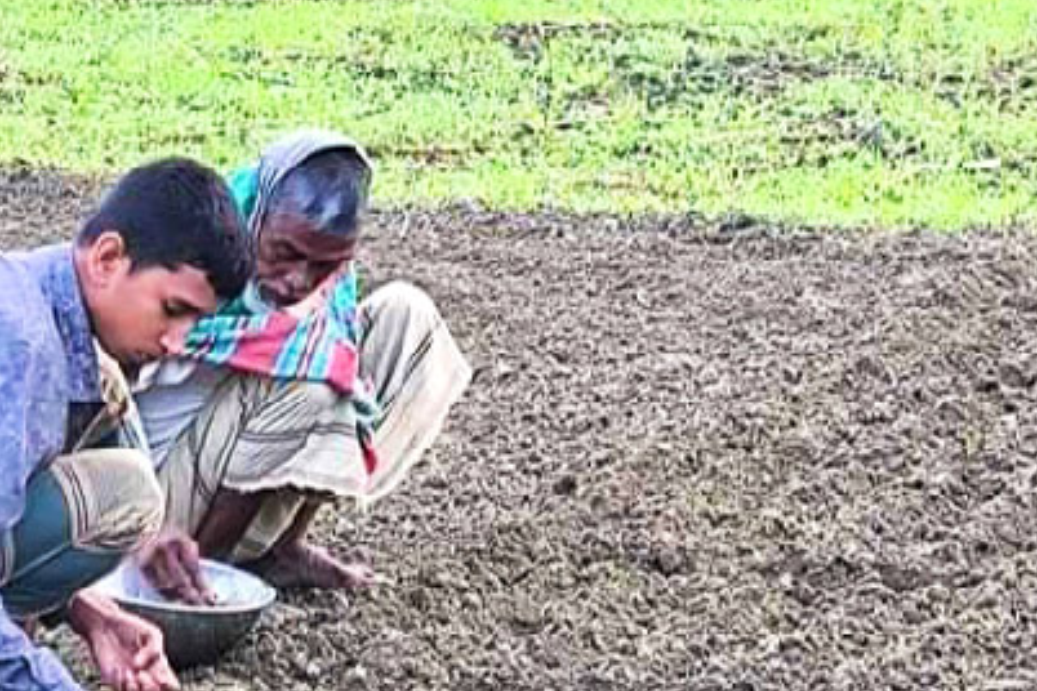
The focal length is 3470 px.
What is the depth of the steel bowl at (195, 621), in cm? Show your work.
Edges: (118, 600), (278, 600)
Actual size ≈ 27.5 cm
Apparent size = 278 - 118 = 160 px
Depth = focal length × actual size / apparent size = 3470 × 27.5 / 160 = 596.4 cm
